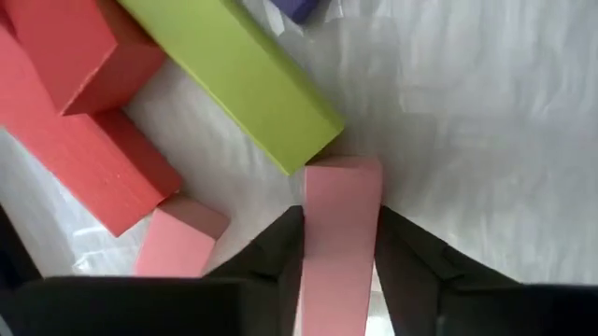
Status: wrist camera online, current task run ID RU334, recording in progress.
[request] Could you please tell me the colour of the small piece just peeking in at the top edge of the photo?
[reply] Dark purple.
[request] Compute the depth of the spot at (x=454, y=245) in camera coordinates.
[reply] Depth: 0.110 metres.
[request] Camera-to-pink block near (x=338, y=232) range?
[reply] Approximately 0.098 metres.
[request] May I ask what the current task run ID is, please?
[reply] The current task run ID is RU334.
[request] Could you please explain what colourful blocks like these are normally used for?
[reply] They are normally used for stacking and building things, often as toys.
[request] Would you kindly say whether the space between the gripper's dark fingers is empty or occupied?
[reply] It is occupied, as there is a pink block between the fingers.
